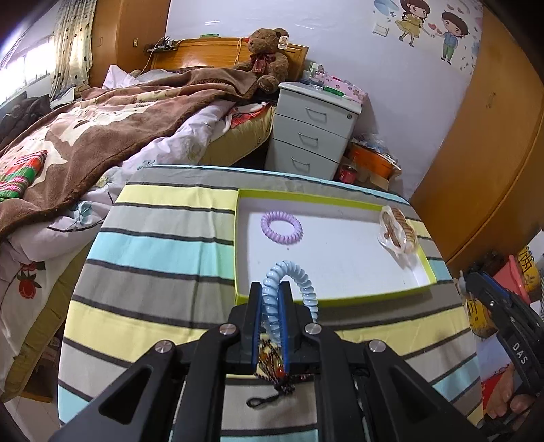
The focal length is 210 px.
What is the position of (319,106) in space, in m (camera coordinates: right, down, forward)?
(0.233, -0.585, 0.815)

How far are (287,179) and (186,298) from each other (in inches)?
10.19

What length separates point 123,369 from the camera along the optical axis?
0.416ft

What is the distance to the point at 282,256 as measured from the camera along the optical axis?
9.66 inches

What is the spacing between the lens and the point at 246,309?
3.64 inches

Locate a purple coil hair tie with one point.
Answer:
(281, 227)

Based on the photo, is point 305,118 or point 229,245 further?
point 305,118

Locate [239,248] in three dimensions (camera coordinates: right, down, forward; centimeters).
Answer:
(-3.4, 1.7, 24.1)

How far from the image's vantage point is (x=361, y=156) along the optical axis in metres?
1.086

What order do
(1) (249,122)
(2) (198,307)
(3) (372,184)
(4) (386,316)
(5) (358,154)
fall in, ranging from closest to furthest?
(2) (198,307)
(4) (386,316)
(1) (249,122)
(5) (358,154)
(3) (372,184)

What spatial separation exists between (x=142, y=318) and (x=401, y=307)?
1.005ft

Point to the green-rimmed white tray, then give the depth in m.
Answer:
[326,303], 0.193 m

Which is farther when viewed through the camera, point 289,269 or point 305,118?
point 305,118

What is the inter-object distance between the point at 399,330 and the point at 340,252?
0.134 m

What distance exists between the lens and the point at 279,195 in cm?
27.9

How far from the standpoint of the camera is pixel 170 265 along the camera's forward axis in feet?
0.690

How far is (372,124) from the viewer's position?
3.671 feet

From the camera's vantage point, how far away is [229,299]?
0.200 meters

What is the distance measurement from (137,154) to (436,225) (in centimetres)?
126.9

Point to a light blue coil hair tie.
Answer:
[299, 275]
